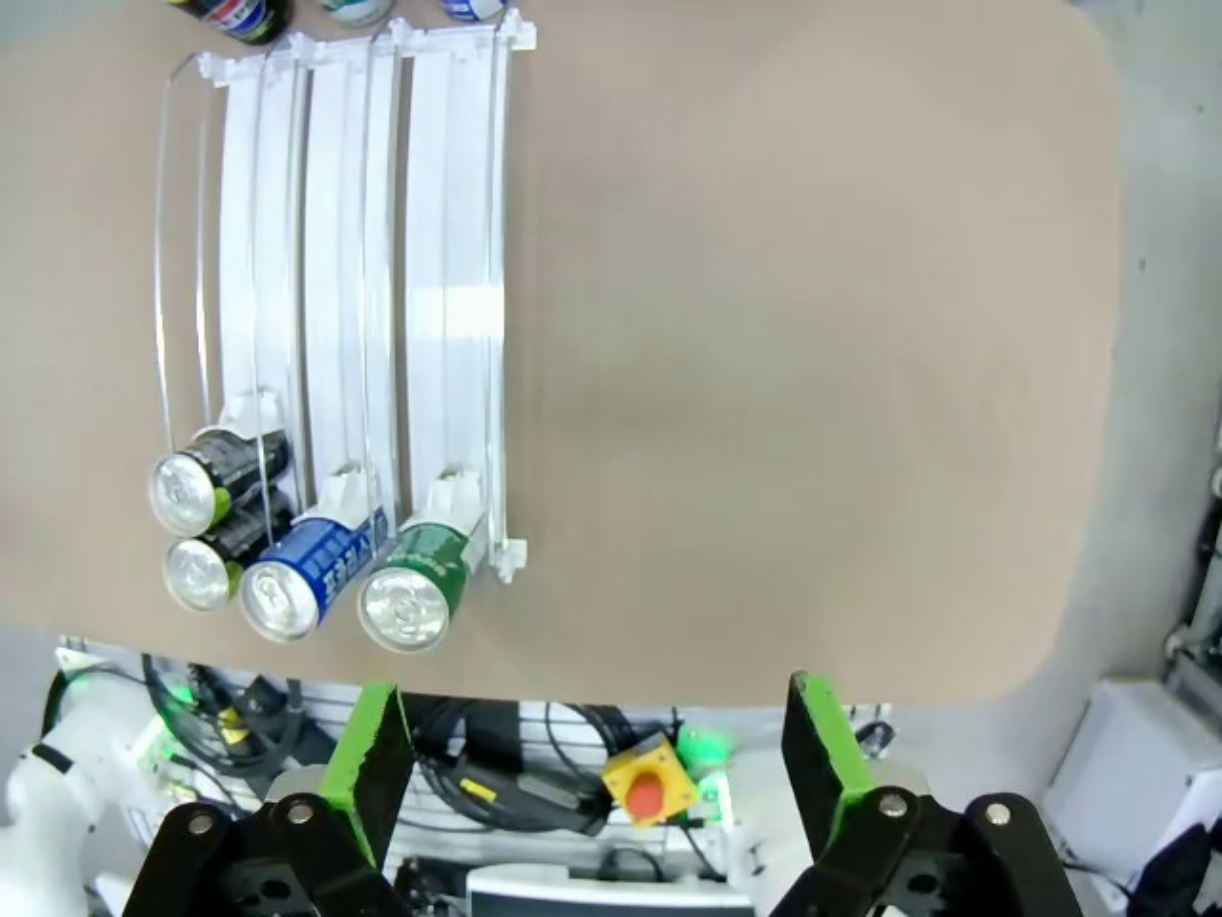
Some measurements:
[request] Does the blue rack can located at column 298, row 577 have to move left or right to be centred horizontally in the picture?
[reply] right
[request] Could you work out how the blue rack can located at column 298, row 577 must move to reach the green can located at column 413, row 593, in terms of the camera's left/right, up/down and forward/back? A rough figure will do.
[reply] right by 3 inches, down by 0 inches and forward by 0 inches
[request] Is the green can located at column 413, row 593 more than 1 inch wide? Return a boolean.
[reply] true
